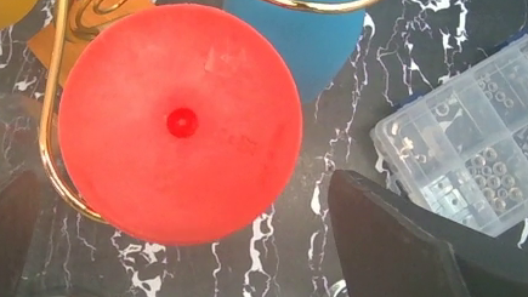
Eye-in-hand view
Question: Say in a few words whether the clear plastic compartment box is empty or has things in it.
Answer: It has small parts inside.

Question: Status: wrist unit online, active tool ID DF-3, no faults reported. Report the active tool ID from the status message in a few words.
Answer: The tool ID is DF-3.

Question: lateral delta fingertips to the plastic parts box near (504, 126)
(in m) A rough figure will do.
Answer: 0.29 m right.

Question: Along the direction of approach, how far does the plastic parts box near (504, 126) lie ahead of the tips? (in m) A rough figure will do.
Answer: ~0.21 m.

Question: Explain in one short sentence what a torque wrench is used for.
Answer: A torque wrench is used to tighten bolts or nuts to a specific torque.

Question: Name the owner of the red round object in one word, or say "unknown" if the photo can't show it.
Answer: Unknown

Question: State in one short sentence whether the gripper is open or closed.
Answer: The gripper is open.

